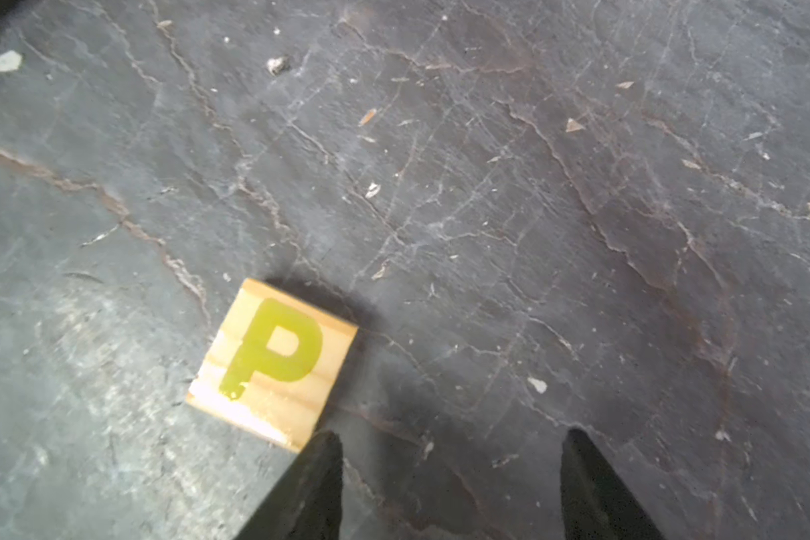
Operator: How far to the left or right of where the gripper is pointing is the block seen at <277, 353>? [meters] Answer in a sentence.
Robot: Measured sideways from the fingers, the position of the block seen at <277, 353> is 0.043 meters to the left.
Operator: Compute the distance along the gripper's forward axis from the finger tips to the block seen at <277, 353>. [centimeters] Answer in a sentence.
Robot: The gripper's remaining advance to be level with the block seen at <277, 353> is 2.0 centimeters.
